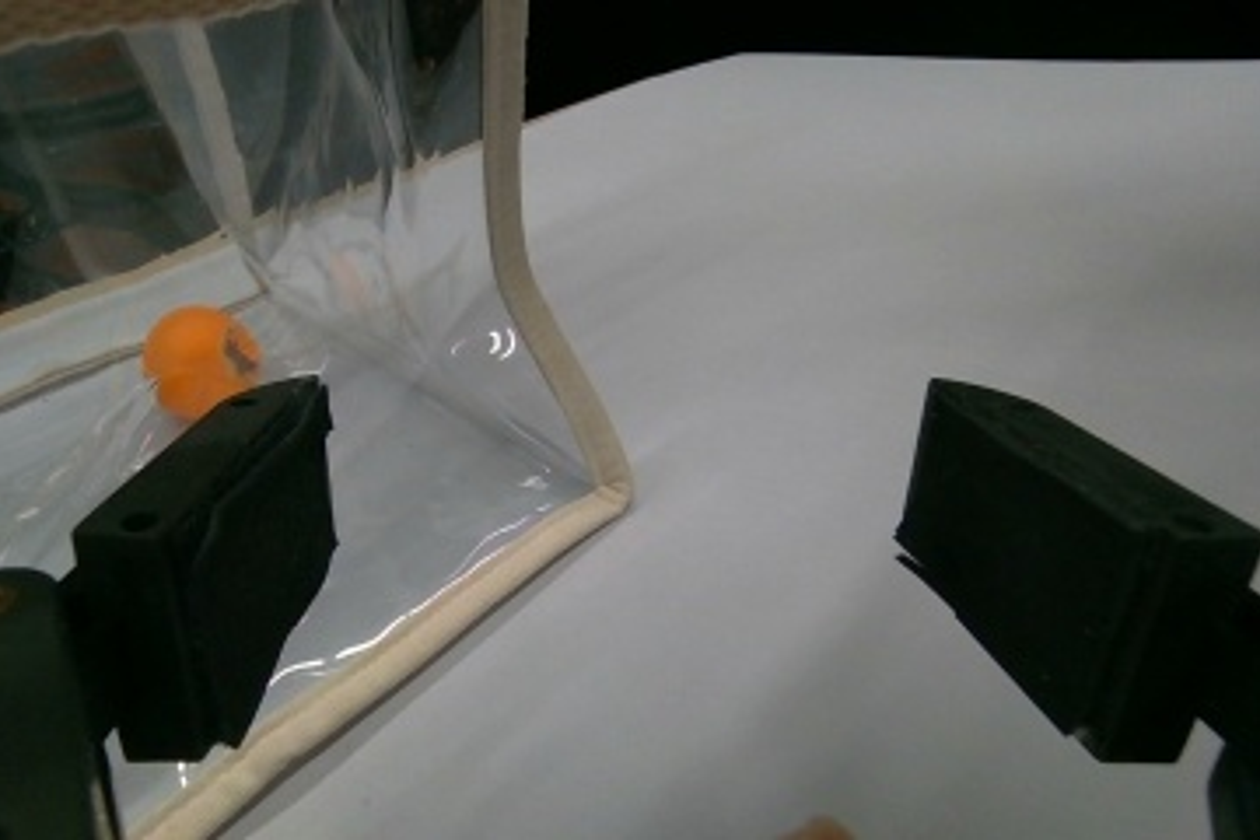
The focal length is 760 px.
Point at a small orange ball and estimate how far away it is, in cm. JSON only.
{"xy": [204, 355], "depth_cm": 26.3}
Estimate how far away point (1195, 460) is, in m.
0.200
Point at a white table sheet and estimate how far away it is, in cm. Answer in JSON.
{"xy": [831, 229], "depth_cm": 35.0}
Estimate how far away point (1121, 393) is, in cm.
22.6
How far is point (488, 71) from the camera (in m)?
0.166
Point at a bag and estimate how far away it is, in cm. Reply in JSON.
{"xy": [110, 166], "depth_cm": 37.8}
